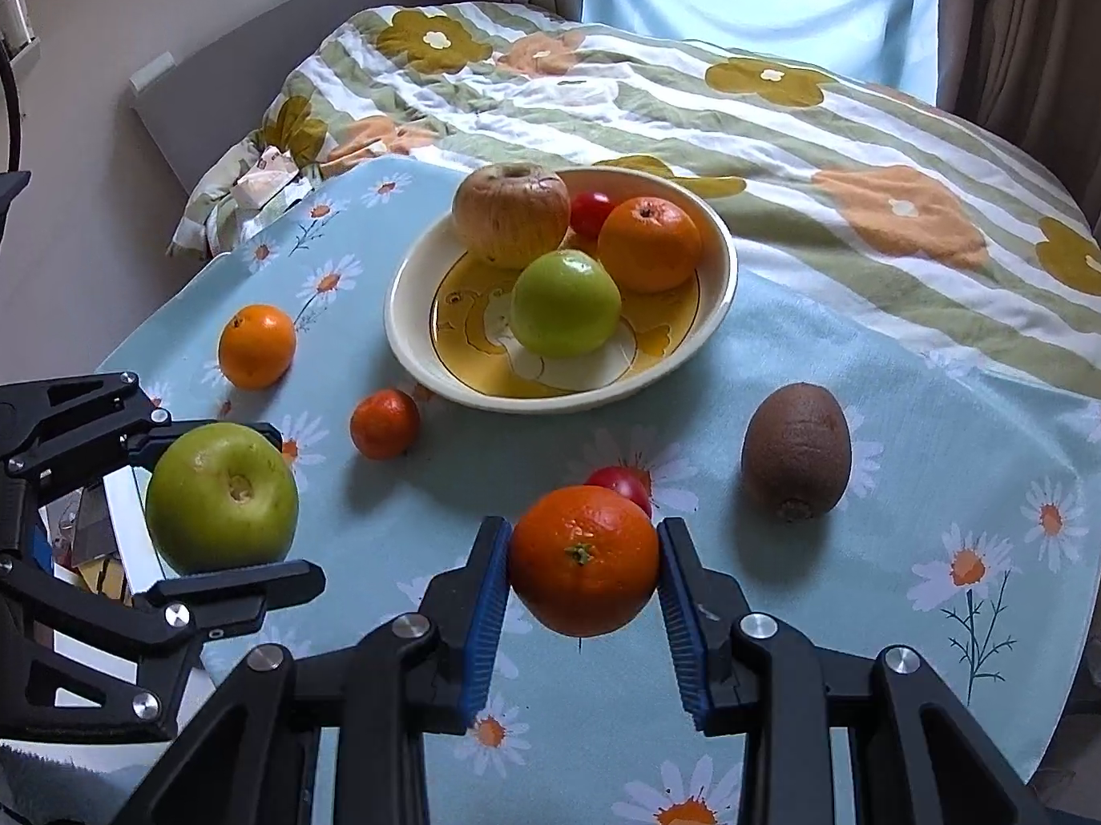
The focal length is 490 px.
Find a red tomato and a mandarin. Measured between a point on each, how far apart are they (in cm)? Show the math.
Red tomato: at (588, 207), depth ~ 29.5 cm
Mandarin: at (584, 547), depth ~ 10.2 cm
Difference in the image plane ~ 15.8 cm
Depth difference = 29.5 - 10.2 = 19.3 cm
Straight-line distance = sqrt(difference in the image plane**2 + depth difference**2) = sqrt(15.8**2 + 19.3**2) = 24.9 cm
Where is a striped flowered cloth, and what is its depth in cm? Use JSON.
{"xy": [860, 196], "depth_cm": 58.0}
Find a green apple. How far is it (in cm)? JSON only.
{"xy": [223, 492], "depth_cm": 10.9}
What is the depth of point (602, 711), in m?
0.172
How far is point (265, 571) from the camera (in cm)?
11.1
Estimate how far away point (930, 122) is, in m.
0.673
